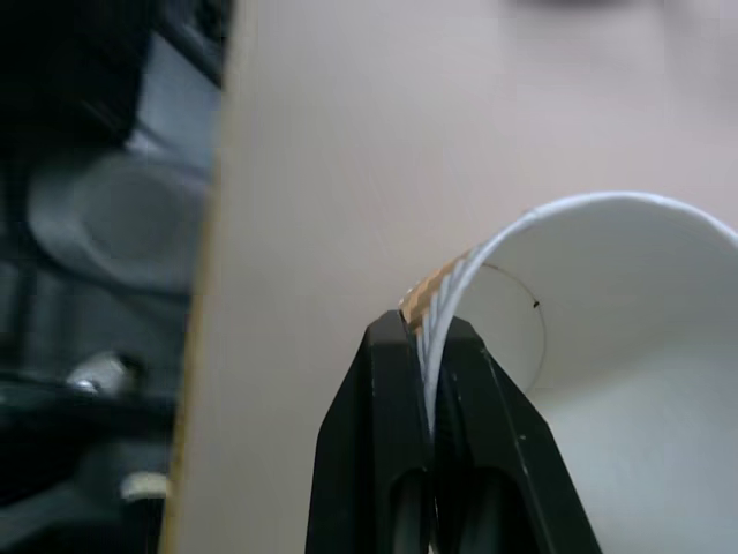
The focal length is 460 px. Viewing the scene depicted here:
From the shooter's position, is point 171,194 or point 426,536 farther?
point 171,194

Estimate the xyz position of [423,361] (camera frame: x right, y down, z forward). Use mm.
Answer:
(9, 13, 70)

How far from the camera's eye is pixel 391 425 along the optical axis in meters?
0.06

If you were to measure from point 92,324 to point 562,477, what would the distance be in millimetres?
888

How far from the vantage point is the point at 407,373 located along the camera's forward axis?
0.218ft

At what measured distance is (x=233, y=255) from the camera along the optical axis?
0.579 feet

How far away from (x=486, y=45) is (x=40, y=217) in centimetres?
28.4

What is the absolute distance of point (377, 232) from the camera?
0.577 ft

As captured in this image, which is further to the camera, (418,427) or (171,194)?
(171,194)

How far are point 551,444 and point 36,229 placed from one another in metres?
0.34

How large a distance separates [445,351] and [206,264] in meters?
0.13

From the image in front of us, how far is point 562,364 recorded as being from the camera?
0.444 feet

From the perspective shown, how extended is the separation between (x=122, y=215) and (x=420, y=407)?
0.989 feet

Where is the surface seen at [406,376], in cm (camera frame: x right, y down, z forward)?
(0.6, 1.4, 6.6)

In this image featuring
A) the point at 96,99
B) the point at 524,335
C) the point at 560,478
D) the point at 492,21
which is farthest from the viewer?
the point at 96,99

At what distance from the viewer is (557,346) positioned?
5.36 inches

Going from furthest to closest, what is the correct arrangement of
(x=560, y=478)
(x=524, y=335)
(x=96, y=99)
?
(x=96, y=99) > (x=524, y=335) > (x=560, y=478)

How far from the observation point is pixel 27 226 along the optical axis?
0.980 ft

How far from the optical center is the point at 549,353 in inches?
5.45

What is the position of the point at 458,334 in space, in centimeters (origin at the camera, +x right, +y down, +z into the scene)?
(1.5, 0.9, 7.4)

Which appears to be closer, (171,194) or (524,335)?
(524,335)

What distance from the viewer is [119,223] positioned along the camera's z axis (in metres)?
0.30
